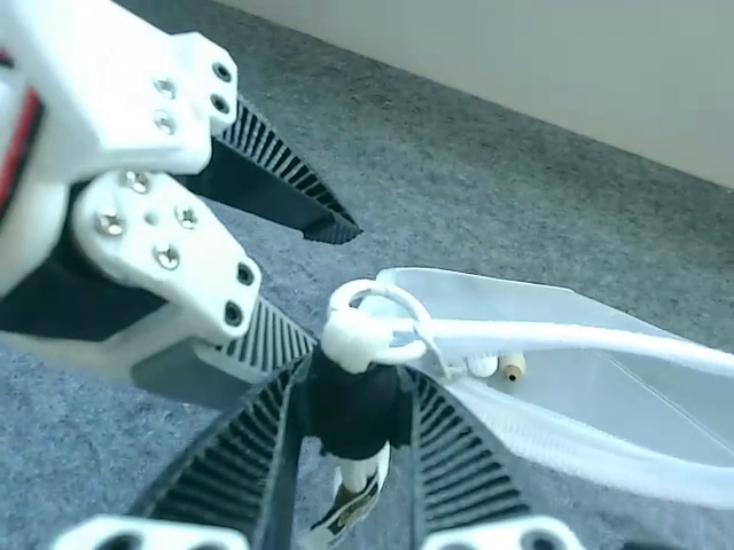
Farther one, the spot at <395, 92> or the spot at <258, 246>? spot at <395, 92>
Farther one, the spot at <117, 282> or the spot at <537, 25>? spot at <537, 25>
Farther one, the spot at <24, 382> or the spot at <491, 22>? spot at <491, 22>
